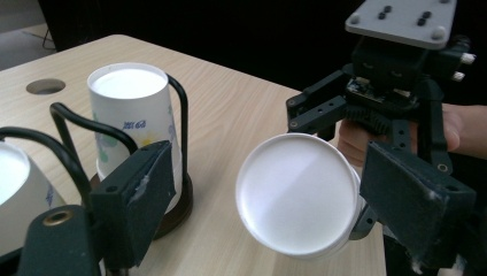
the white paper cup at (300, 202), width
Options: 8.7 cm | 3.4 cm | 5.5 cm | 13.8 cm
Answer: 5.5 cm
